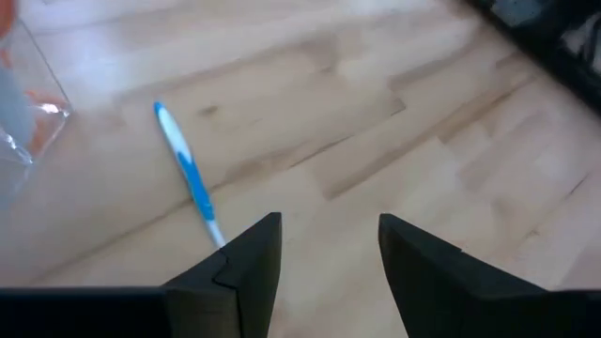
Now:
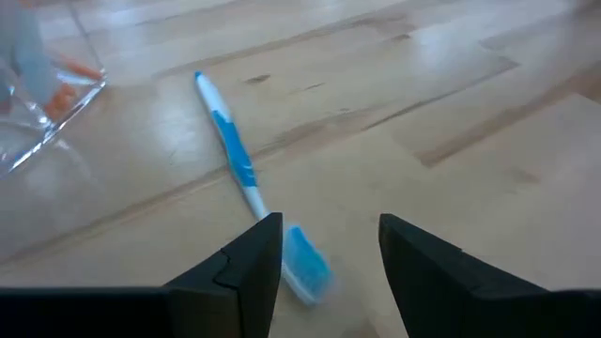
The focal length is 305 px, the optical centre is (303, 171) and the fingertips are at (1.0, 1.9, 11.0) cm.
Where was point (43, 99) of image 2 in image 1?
[24, 140]
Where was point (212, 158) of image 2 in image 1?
[176, 191]
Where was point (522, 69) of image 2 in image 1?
[407, 112]
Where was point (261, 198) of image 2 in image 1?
[218, 229]
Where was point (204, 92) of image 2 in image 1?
[166, 129]
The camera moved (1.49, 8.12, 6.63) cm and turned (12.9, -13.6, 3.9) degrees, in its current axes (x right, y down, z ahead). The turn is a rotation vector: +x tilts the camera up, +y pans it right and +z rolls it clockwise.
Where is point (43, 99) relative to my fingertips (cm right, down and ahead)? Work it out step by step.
Match in image 1: (24, 140)
Lens distortion: small
Corrected for the turn = (24, 140) rotated by (-12.9, 13.6, -3.9) degrees = (134, 223)
Shift in y = 223 - 99 = 124 px
Pixels from centre = 223 - 171 = 52 px
Depth = (focal length * move down - pixels from centre * move ahead) / shift = (305 * 8.12 - 52 * 6.63) / 124 = (2476.6 - 344.76) / 124 = 2131.84 / 124 = 17.2 cm
Right of the camera: about -14.8 cm
Down from the camera: about -4.1 cm
From the fingertips = (right, down, depth) - fingertips = (-14.8, -4.1, 17.2) - (1.0, 1.9, 11.0) = (-15.8, -6.0, 6.2) cm
Between the fingers? no
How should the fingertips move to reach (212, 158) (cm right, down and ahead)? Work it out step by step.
Match in image 1: (176, 191)
Lens distortion: small
Corrected for the turn = (176, 191) rotated by (-12.9, 13.6, -3.9) degrees = (255, 265)
Shift in y = 265 - 158 = 107 px
Pixels from centre = 265 - 171 = 94 px
Depth = (focal length * move down - pixels from centre * move ahead) / shift = (305 * 8.12 - 94 * 6.63) / 107 = (2476.6 - 623.22) / 107 = 1853.38 / 107 = 17.3 cm
Right of the camera = (x - centre x) * depth / focal length = (212 - 303) * 17.3 / 305 = -5.2 cm
Down from the camera = (y - centre y) * depth / focal length = (158 - 171) * 17.3 / 305 = -0.7 cm
From the fingertips = (right, down, depth) - fingertips = (-5.2, -0.7, 17.3) - (1.0, 1.9, 11.0) = (-6.2, -2.6, 6.3) cm
Between the fingers? no
